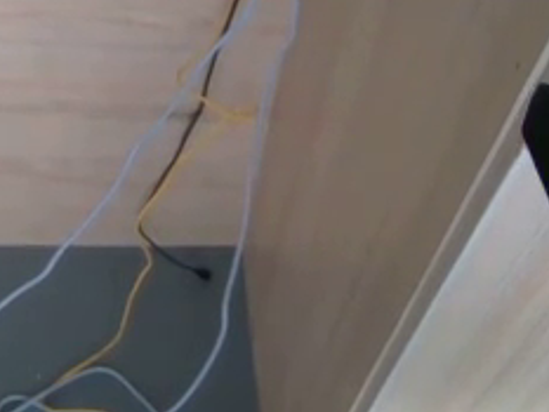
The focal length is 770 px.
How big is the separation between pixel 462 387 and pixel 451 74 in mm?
272

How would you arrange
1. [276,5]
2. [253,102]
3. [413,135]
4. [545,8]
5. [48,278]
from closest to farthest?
[545,8] < [413,135] < [276,5] < [253,102] < [48,278]

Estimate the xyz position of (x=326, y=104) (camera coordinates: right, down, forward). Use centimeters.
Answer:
(5.2, -10.4, 80.5)

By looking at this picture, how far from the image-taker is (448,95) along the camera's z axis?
0.529 meters

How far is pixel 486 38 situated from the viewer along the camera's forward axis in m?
0.477

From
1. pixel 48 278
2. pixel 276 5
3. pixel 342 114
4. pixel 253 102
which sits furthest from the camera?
pixel 48 278

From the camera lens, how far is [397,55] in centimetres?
61.6

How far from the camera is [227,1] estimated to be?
92.1 centimetres

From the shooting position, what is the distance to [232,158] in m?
1.131

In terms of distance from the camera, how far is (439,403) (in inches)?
27.10

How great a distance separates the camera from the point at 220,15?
0.936 meters

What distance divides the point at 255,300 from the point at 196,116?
288 mm

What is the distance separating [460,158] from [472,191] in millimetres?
25

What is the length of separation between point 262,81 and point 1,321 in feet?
1.775

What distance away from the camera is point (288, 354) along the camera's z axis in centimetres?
96.6

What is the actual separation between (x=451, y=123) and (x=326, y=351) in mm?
359

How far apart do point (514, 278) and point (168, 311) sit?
750 mm

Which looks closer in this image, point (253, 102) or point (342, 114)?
point (342, 114)

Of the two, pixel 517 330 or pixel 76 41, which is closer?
pixel 517 330

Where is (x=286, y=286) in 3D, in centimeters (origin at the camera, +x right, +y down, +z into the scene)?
(1.2, 9.6, 97.5)

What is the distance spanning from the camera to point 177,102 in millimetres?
1039

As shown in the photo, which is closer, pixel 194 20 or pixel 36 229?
pixel 194 20

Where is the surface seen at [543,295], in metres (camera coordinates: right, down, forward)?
(0.179, 0.059, 0.562)
